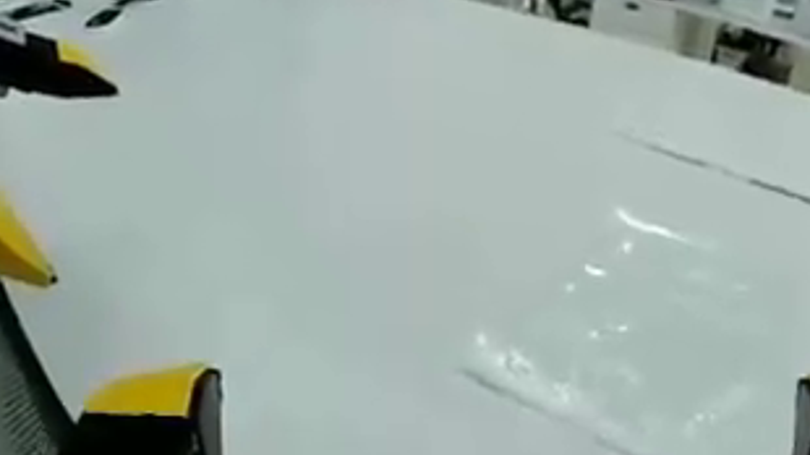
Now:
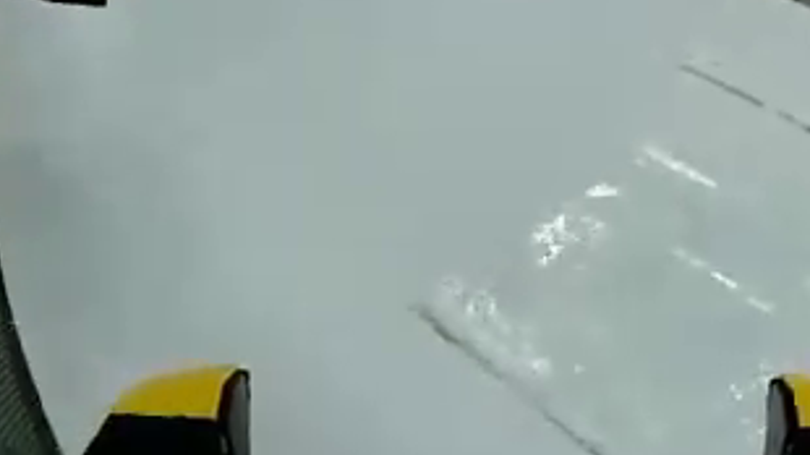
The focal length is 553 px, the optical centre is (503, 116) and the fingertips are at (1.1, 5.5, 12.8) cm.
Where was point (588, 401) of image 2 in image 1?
[624, 420]
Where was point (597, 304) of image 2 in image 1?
[611, 346]
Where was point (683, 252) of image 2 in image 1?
[671, 297]
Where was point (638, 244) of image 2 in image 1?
[631, 295]
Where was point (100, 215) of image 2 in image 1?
[133, 307]
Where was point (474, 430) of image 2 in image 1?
out of view
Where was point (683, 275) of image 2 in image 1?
[677, 316]
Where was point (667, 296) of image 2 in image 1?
[669, 333]
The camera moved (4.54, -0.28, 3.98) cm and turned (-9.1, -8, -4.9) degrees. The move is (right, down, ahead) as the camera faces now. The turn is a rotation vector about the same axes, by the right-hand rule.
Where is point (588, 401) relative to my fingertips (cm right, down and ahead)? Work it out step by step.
In image 1: (624, 420)
Lens distortion: large, but it mostly cancels out here
With the camera's turn undone = (624, 420) rotated by (9.1, 8, 4.9) degrees = (674, 334)
Parallax in x = 674 - 588 = 86 px
Pixels from centre = 674 - 503 = 171 px
Depth = (focal length · move right - pixels from centre · move ahead) / parallax = (553 · 4.54 - 171 · 3.98) / 86 = (2510.62 - 680.58) / 86 = 1830.04 / 86 = 21.3 cm
Right of the camera ≈ 3.6 cm
Down from the camera ≈ 12.2 cm
Offset = (right, down, depth) - fingertips = (3.6, 12.2, 21.3) - (1.1, 5.5, 12.8) = (2.5, 6.7, 8.5) cm
Between the fingers? no
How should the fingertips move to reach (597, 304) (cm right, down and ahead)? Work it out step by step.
In image 1: (611, 346)
Lens distortion: large, but it mostly cancels out here
With the camera's turn undone = (611, 346) rotated by (9.1, 8, 4.9) degrees = (670, 266)
Parallax in x = 670 - 597 = 73 px
Pixels from centre = 670 - 503 = 167 px
Depth = (focal length · move right - pixels from centre · move ahead) / parallax = (553 · 4.54 - 167 · 3.98) / 73 = (2510.62 - 664.66) / 73 = 1845.96 / 73 = 25.3 cm
Right of the camera ≈ 4.5 cm
Down from the camera ≈ 9.0 cm
Offset = (right, down, depth) - fingertips = (4.5, 9.0, 25.3) - (1.1, 5.5, 12.8) = (3.4, 3.5, 12.5) cm
Between the fingers? no
